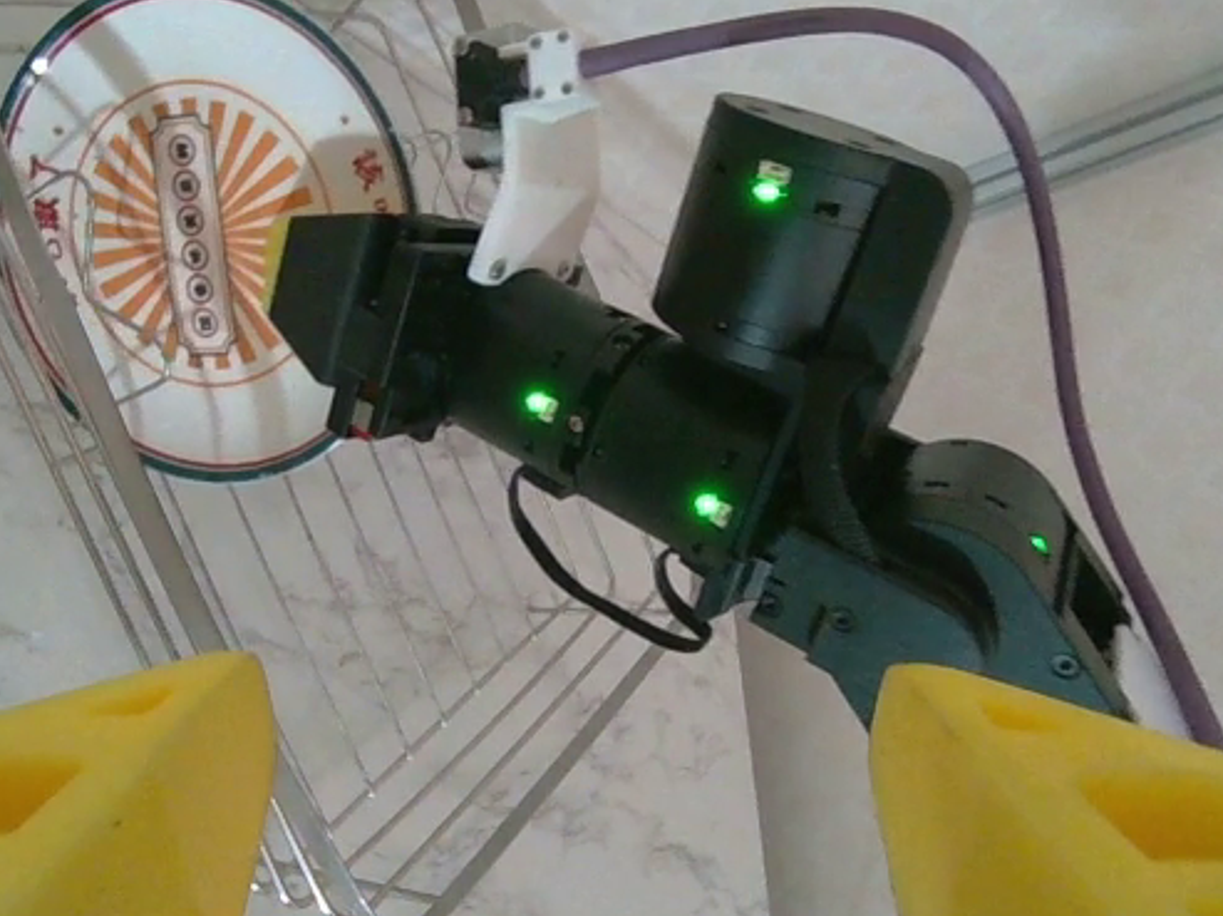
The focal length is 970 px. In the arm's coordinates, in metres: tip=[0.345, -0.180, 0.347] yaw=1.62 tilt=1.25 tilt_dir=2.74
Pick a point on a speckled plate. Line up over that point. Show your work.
Speckled plate: at (187, 112)
Where the gripper would land: left of the picture
Error right in the picture ~ 0.040 m
Error up in the picture ~ 0.248 m
Picture right, in the arm's axes = (cos(yaw), sin(yaw)) = (cos(1.62), sin(1.62)) = (-0.049, 0.999)
Picture up, in the arm's axes = (-sin(yaw), cos(yaw)) = (-0.999, -0.049)
Move = error right * picture right + error up * picture up = 0.040 * (-0.049, 0.999) + 0.248 * (-0.999, -0.049) = (-0.250, 0.028) m
New position = tip + move = (0.345, -0.180) + (-0.250, 0.028) = (0.095, -0.152) m
Length of the move = sqrt((-0.250)**2 + 0.028**2) = 0.252 m
Lined up before moving (within 0.02 m)? 0.252 >= 0.02, so no
